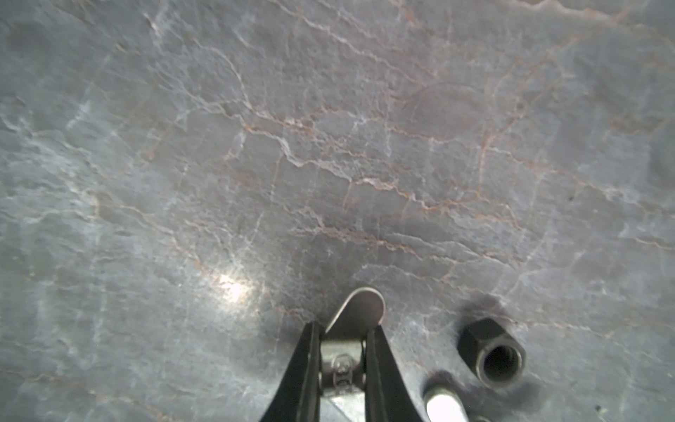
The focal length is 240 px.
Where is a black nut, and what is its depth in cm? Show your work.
Location: (490, 350)
Edges: (472, 371), (510, 335)
Apparent size = √((510 - 472)² + (371 - 335)²) = 52 px
Real size ≈ 2.0 cm
Depth = focal length · real size / apparent size = 240 · 2.0 / 52 = 9.2 cm
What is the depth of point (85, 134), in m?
0.085
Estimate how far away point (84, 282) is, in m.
0.090
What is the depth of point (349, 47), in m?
0.088
